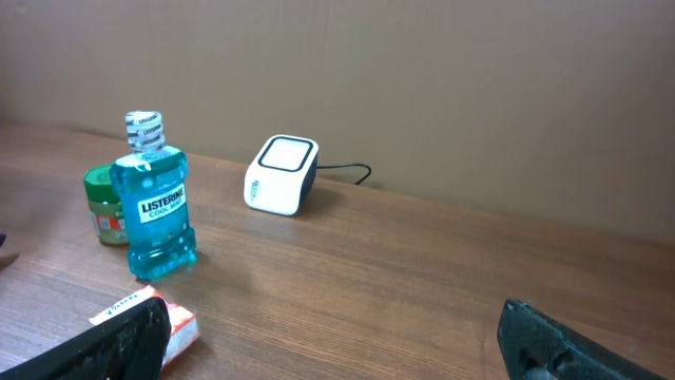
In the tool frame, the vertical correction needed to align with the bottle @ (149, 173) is 5 cm down.
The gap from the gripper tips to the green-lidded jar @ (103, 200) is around 39 cm.
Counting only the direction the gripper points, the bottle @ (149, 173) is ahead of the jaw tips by 23 cm.
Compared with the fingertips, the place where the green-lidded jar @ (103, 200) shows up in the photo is higher.
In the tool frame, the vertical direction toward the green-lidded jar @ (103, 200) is down.
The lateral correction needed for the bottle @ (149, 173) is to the left.
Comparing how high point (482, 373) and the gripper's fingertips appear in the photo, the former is lower.
